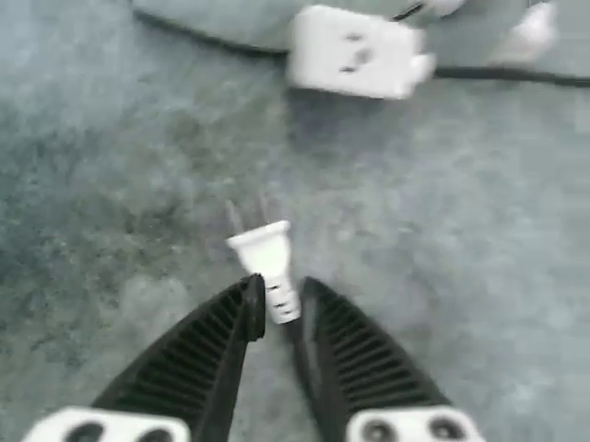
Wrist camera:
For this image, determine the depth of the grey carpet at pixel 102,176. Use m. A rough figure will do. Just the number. 0.16
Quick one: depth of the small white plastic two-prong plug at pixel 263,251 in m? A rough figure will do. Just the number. 0.16
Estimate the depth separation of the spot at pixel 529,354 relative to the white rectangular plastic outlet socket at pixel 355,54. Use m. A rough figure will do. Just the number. 0.03
